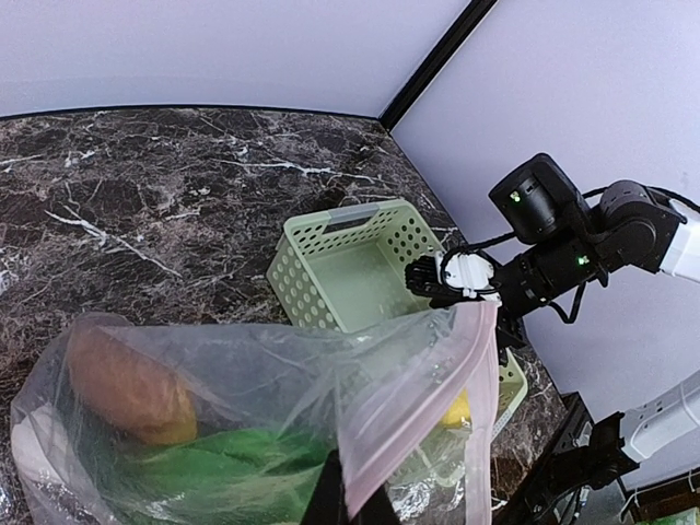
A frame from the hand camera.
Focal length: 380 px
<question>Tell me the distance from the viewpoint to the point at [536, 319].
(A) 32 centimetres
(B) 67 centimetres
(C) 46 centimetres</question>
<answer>(B) 67 centimetres</answer>
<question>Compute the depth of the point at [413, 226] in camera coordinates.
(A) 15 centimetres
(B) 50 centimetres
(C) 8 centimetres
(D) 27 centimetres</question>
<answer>(B) 50 centimetres</answer>
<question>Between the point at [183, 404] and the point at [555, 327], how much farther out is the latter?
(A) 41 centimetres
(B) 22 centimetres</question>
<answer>(A) 41 centimetres</answer>
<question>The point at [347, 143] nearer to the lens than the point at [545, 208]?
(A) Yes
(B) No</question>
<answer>(B) No</answer>
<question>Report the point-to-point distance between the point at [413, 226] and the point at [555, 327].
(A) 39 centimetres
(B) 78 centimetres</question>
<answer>(A) 39 centimetres</answer>
